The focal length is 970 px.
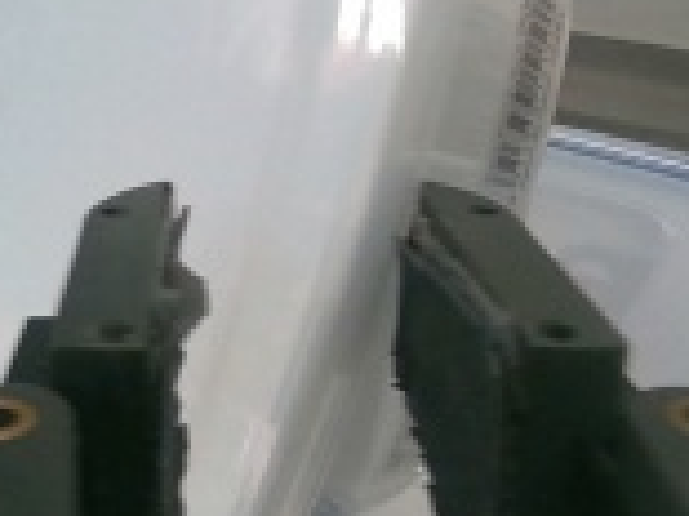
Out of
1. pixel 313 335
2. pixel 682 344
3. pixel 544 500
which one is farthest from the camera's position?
pixel 682 344

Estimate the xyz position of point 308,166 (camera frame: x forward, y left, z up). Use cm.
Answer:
(10.2, 0.4, 1.0)

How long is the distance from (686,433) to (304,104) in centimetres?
5.1

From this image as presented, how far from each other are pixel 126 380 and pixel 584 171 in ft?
0.551

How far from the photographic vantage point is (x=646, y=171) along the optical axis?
8.69 inches

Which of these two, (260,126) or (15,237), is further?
(15,237)

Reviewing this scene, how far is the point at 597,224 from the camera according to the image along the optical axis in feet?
0.693

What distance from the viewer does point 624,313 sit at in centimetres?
19.3

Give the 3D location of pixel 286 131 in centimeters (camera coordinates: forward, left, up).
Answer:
(10.5, 0.6, 1.4)

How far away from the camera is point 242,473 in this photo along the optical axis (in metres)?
0.103

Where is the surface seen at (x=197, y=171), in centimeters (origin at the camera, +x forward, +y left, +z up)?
(11.6, 1.8, 1.1)

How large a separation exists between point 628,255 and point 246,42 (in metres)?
0.116

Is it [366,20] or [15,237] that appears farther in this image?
[15,237]

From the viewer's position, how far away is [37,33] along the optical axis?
0.145 meters

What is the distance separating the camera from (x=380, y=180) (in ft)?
0.323

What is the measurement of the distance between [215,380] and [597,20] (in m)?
1.740

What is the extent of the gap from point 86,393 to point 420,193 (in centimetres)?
4.5

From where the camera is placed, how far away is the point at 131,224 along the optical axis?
94 mm

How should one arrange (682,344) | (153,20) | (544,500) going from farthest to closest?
(682,344) > (153,20) > (544,500)

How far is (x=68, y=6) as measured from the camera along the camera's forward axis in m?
0.140

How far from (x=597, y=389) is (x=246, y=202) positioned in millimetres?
47

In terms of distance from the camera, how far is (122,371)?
0.238ft

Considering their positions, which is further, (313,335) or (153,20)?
(153,20)
